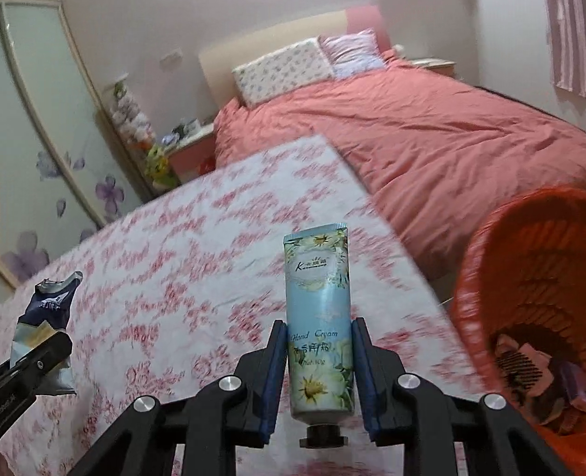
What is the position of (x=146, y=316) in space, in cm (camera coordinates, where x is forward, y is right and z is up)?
(24.5, -14.3, -7.2)

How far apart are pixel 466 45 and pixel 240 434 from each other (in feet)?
10.588

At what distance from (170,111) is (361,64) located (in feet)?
4.868

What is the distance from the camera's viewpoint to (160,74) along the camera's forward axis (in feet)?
5.902

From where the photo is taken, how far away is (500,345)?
30.2 cm

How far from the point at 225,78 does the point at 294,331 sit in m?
2.192

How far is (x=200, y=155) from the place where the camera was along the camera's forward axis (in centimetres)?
192.8

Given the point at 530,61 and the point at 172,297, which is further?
the point at 530,61

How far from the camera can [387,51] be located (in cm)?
186.4

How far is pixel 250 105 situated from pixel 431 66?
1.431 meters

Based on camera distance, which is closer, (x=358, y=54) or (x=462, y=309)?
(x=462, y=309)

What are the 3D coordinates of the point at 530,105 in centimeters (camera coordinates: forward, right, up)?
(172.4, 208.0, 126.5)

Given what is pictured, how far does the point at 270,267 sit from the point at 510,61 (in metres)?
2.960

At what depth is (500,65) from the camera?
6.026ft

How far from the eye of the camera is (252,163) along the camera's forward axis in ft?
1.367

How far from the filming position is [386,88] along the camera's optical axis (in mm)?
1410

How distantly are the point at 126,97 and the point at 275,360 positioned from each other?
2294mm

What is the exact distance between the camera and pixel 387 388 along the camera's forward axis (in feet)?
0.240

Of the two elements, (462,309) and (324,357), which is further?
(462,309)

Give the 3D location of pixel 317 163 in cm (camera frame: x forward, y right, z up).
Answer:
(35.1, 2.9, 9.3)

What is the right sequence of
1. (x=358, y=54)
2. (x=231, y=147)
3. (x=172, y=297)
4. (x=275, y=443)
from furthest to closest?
(x=358, y=54) > (x=231, y=147) > (x=172, y=297) > (x=275, y=443)

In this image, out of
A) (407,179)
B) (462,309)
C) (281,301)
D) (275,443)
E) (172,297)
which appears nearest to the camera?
(275,443)

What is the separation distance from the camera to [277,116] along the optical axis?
4.908 feet
